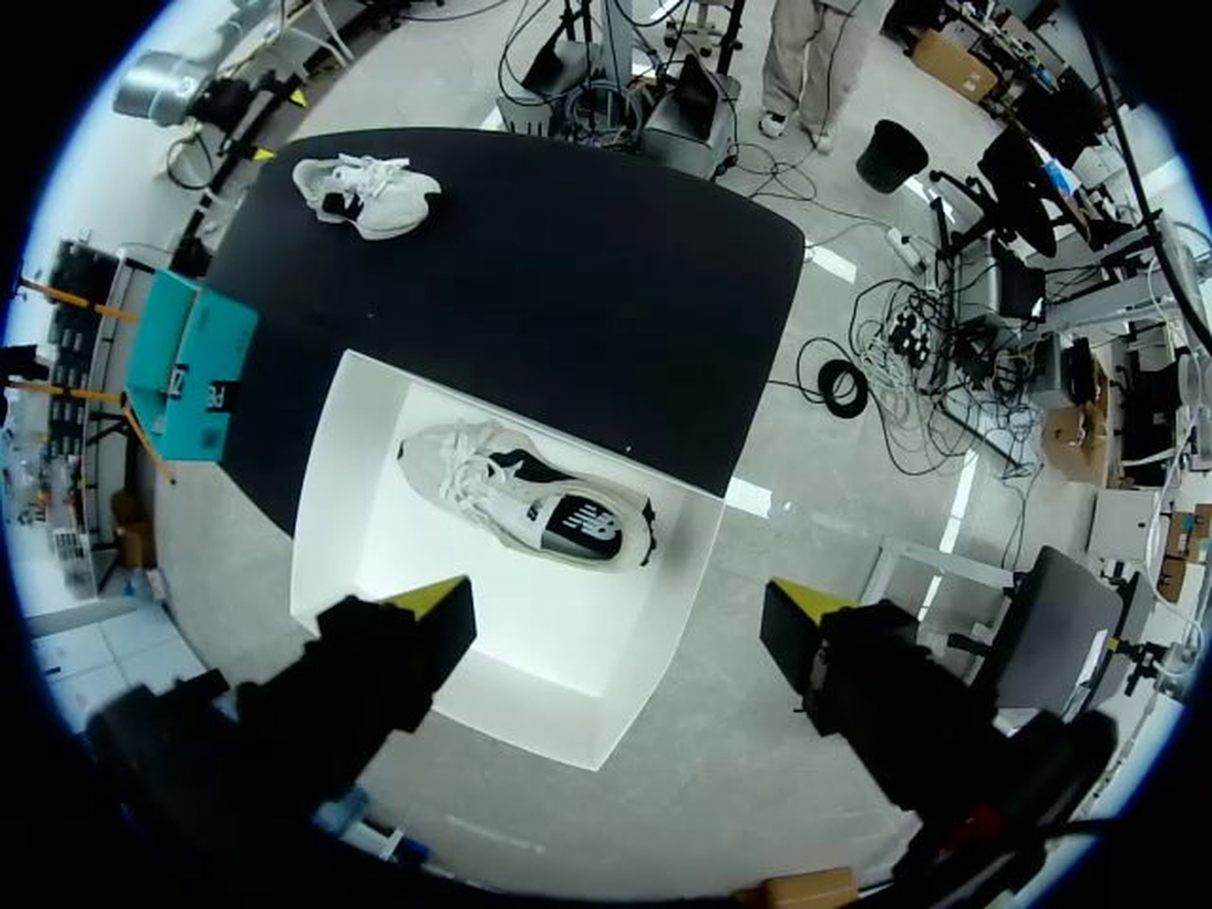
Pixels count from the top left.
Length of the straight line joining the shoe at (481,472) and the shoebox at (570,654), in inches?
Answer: 9.9 in
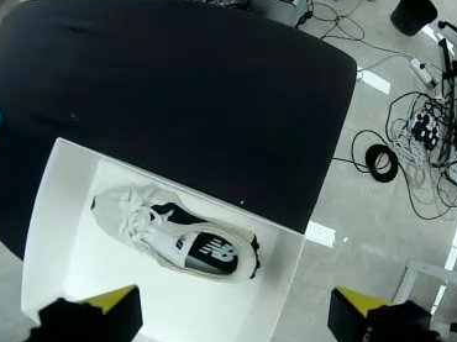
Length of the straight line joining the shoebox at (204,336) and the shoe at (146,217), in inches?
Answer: 9.9 in
